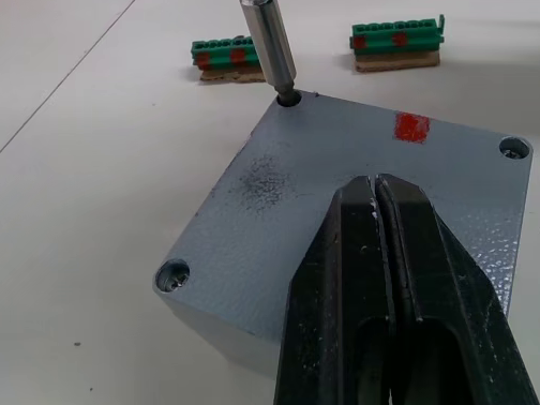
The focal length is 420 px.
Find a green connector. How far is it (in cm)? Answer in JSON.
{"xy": [414, 34], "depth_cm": 21.6}
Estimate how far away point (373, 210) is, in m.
0.08
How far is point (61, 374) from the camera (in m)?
0.14
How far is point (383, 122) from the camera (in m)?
0.12
